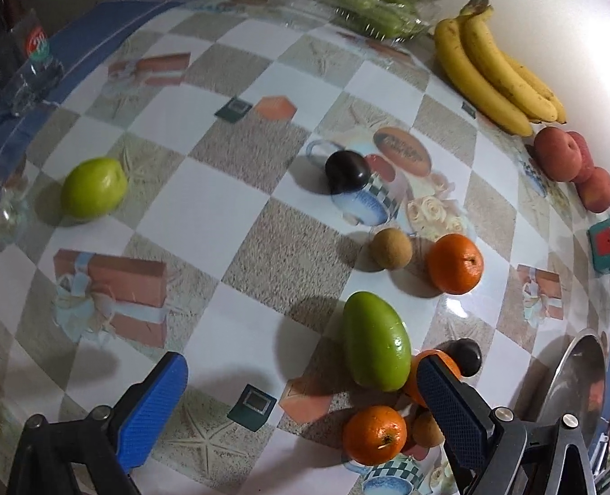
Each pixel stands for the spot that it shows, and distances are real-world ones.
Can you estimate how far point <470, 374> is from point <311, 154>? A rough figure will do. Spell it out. nineteen centimetres
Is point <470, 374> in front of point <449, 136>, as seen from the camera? yes
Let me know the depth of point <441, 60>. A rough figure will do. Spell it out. twenty-four centimetres
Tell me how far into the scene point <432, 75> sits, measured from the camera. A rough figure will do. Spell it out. twenty-five centimetres
